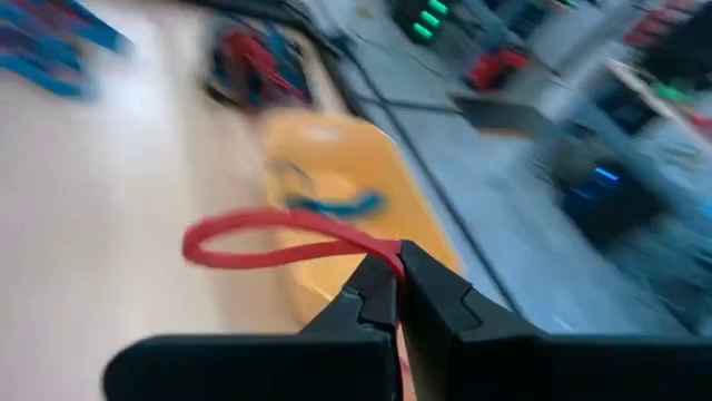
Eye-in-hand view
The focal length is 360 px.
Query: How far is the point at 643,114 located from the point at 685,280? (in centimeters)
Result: The distance is about 111.0cm.
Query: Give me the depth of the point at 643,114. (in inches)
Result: It's 95.3in away.
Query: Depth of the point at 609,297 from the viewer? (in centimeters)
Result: 214.0cm or so.
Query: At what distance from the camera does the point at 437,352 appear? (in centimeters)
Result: Roughly 6.6cm.
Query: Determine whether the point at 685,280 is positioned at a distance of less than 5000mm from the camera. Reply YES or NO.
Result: YES
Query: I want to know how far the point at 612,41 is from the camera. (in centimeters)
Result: About 292.0cm from the camera.
